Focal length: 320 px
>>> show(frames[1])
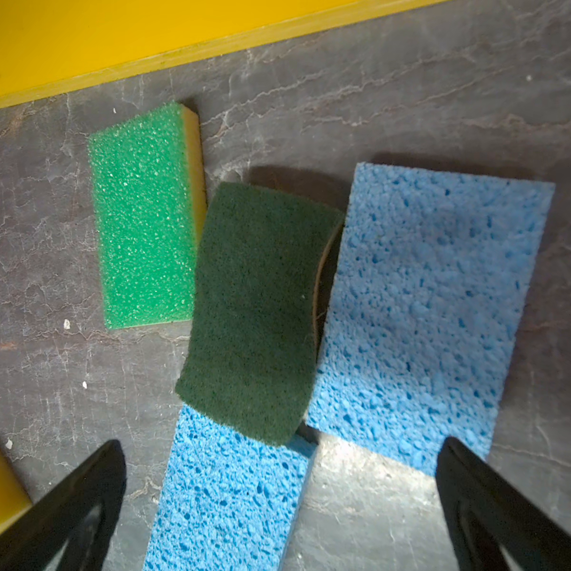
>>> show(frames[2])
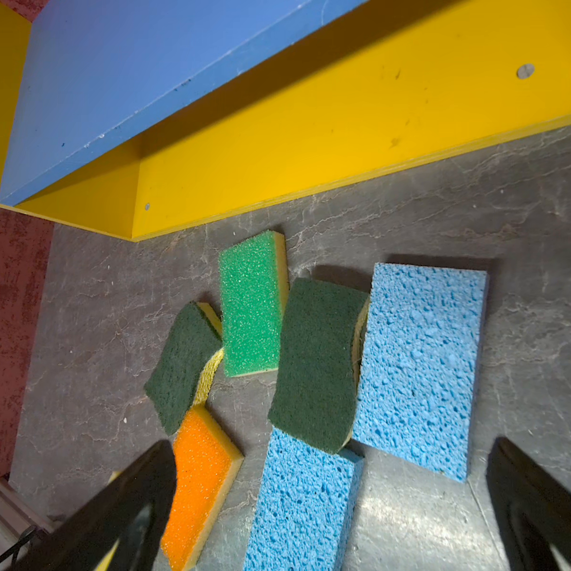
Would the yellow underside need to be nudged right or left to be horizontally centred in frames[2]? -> left
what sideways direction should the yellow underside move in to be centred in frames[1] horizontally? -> right
